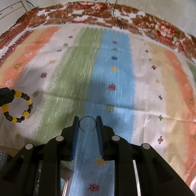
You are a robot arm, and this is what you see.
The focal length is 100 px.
distance from camera to the point at (103, 98)?
A. 9.3 inches
B. 32.8 inches
C. 17.4 inches
Answer: A
Let me know the depth of the point at (136, 105).
A. 15.7 inches
B. 5.3 inches
C. 3.1 inches
D. 9.2 inches
Answer: D
distance from camera to the point at (34, 49)?
A. 6.5 inches
B. 12.2 inches
Answer: B
What is the distance between the camera and the point at (166, 144)?
A. 12.3 inches
B. 4.6 inches
C. 7.5 inches
D. 20.1 inches
Answer: C
